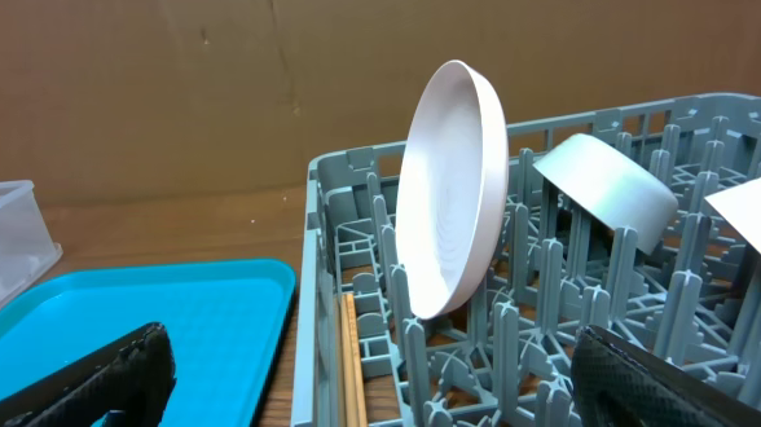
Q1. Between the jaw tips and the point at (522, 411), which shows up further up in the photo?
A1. The jaw tips

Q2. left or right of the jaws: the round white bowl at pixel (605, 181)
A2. Right

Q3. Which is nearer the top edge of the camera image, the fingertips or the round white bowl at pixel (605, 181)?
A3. The round white bowl at pixel (605, 181)

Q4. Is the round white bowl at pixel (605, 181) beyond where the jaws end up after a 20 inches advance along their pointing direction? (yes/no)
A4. No

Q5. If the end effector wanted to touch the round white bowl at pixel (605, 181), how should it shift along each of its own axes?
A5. 6.8 inches to the right; 2.0 inches down; 8.4 inches forward

